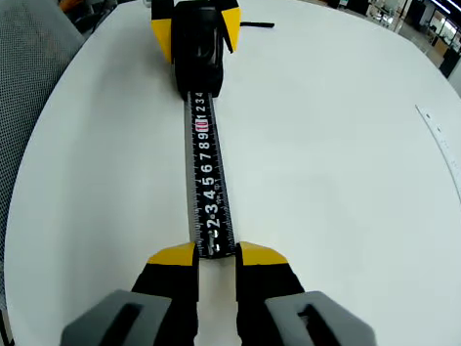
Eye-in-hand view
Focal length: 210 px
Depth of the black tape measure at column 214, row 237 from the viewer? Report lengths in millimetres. 117 millimetres or so.
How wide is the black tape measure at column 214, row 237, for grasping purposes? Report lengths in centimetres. I'd put it at 2.1 centimetres.
